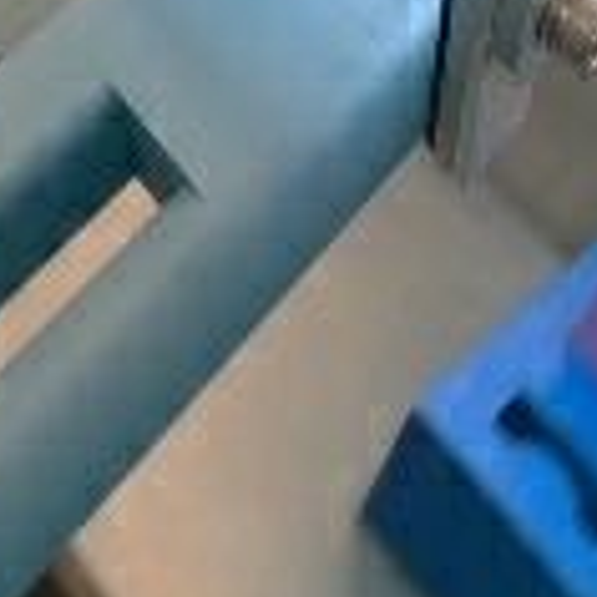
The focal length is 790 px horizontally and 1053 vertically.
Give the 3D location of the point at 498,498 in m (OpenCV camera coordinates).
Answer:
(0.071, 0.052, 0.286)

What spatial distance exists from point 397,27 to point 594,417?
0.711 feet

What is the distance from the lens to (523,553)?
0.927ft

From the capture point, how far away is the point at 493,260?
19.70 inches

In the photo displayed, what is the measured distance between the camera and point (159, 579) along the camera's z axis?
0.896ft

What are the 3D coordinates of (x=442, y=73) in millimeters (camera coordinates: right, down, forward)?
(32, -38, 173)

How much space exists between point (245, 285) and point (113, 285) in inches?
1.04

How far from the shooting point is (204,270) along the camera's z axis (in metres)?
0.156

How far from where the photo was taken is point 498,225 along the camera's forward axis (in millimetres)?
536

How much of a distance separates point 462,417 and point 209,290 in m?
0.172

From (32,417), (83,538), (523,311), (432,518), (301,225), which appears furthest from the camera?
(523,311)

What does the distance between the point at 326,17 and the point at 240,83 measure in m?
0.024

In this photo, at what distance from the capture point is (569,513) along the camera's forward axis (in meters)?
0.297

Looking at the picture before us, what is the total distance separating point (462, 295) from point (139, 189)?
19.0 centimetres

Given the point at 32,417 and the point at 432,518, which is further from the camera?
the point at 432,518

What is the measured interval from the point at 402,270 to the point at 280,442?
14.5cm

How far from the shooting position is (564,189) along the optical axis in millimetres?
528

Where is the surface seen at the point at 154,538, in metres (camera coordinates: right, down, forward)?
(-0.049, 0.061, 0.281)

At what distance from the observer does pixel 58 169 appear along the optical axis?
17.2cm

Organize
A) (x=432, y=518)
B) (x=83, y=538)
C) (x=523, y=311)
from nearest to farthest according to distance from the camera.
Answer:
(x=83, y=538)
(x=432, y=518)
(x=523, y=311)

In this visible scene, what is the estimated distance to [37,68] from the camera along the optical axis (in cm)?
17.6

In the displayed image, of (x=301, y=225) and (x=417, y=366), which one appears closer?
(x=301, y=225)
